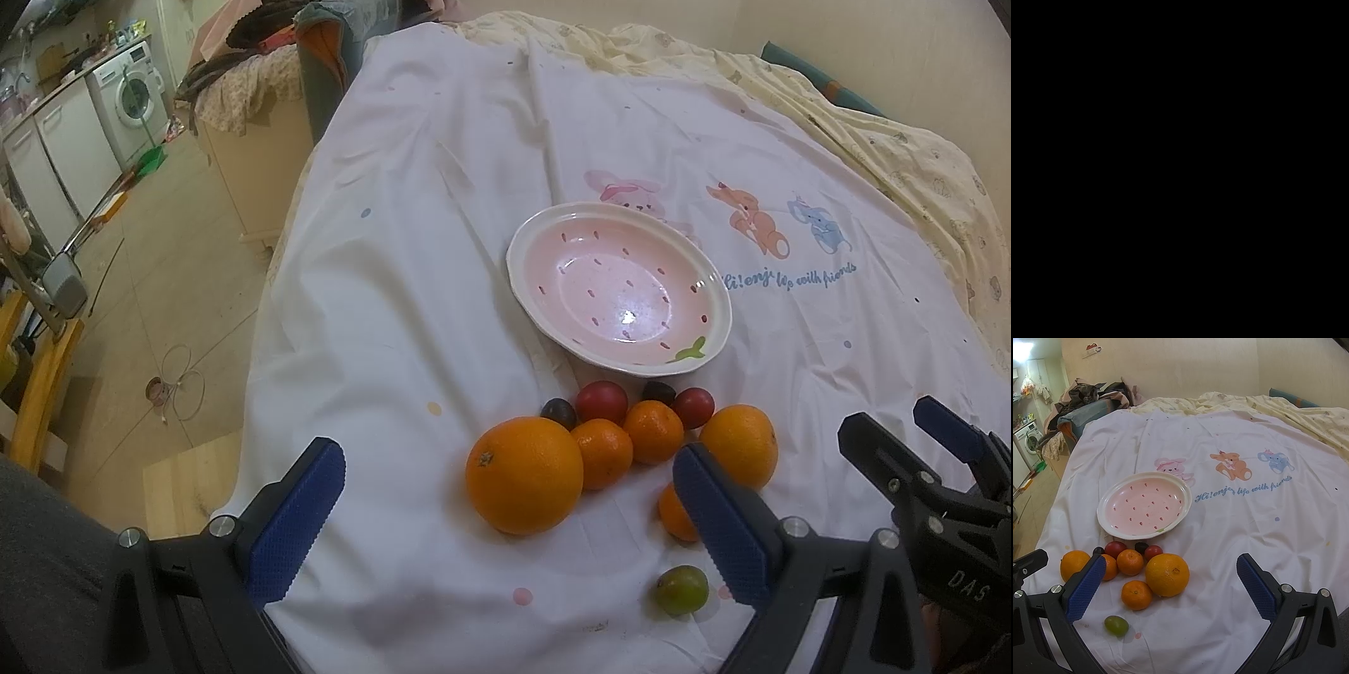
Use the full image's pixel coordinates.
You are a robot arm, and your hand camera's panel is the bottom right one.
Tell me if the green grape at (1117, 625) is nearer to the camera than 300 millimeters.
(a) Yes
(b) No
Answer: a
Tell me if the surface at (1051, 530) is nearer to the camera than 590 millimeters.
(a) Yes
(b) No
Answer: a
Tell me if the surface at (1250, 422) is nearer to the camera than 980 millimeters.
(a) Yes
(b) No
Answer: a
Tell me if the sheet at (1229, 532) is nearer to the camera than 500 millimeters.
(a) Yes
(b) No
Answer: a
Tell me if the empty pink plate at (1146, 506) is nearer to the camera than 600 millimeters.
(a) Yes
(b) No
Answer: a
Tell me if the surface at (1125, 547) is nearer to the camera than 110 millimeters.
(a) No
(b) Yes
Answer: a
